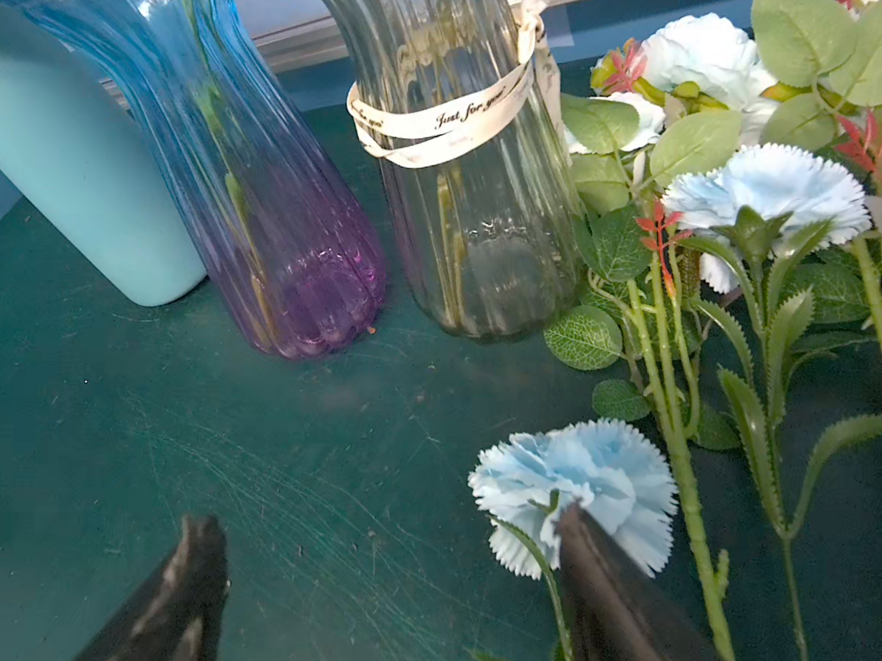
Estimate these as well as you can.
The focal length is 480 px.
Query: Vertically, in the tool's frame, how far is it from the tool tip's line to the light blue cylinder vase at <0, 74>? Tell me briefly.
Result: The light blue cylinder vase is 6.1 cm up.
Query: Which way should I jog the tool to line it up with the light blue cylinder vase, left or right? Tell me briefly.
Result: From what I can see, left.
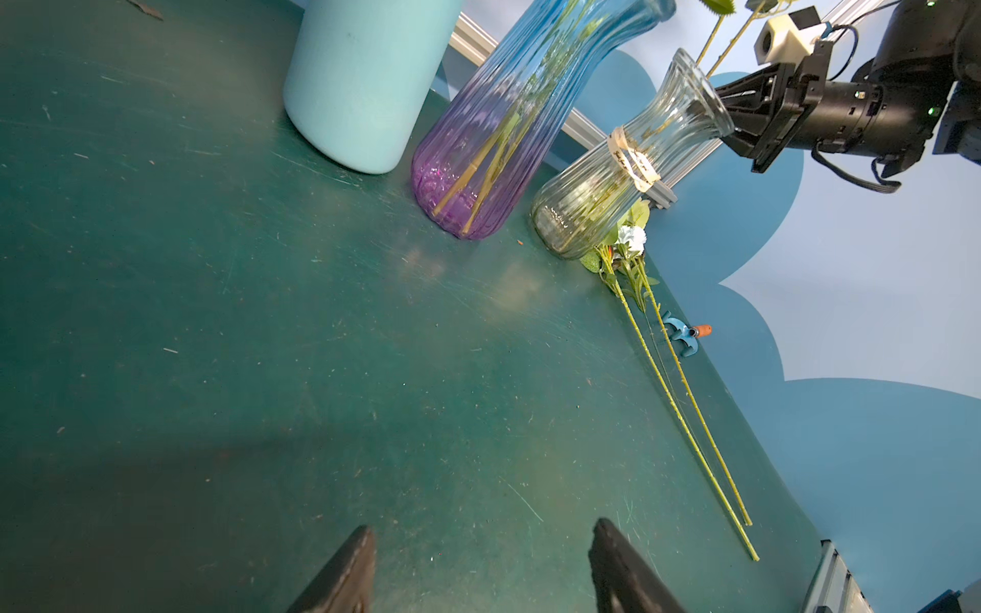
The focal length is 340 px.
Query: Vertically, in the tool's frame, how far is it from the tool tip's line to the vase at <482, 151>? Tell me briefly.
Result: The vase at <482, 151> is 8.1 cm up.
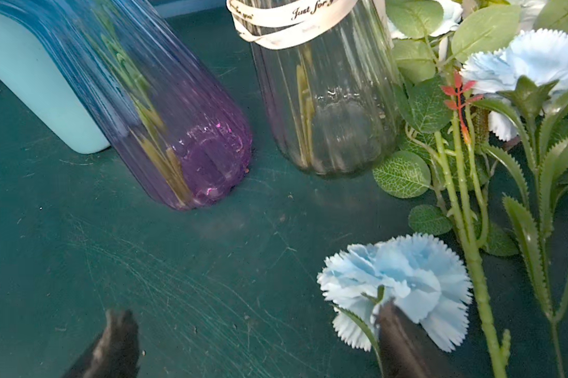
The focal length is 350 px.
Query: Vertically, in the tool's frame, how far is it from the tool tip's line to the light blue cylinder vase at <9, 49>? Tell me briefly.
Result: The light blue cylinder vase at <9, 49> is 1.5 cm up.
